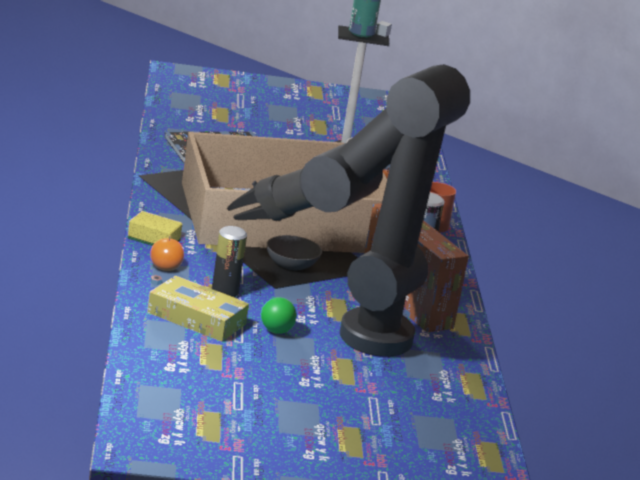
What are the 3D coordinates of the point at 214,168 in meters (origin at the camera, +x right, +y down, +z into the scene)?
(-0.228, -0.155, 3.786)

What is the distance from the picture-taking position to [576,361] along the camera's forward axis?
5.274 metres

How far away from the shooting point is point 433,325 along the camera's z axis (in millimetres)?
3334

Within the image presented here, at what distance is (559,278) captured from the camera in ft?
19.009

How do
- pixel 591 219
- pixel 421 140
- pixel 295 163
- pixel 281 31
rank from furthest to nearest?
pixel 281 31, pixel 591 219, pixel 295 163, pixel 421 140

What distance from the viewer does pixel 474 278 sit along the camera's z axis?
3585 mm

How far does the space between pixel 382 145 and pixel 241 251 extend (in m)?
0.379

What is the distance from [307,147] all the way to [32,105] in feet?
9.461

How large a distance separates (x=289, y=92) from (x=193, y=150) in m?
0.795

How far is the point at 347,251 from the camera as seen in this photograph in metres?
3.604

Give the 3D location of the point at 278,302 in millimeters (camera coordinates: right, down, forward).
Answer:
(-76, 115, 3213)

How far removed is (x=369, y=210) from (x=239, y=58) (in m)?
3.811

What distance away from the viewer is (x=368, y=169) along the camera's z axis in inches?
123.22

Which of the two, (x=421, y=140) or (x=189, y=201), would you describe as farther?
(x=189, y=201)

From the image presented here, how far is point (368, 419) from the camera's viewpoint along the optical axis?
9.871ft

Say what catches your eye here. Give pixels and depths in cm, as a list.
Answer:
- box [198,308]: 318.8 cm
- can [229,260]: 329.5 cm

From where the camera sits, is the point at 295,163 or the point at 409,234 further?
the point at 295,163

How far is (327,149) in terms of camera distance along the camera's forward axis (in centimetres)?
381.5
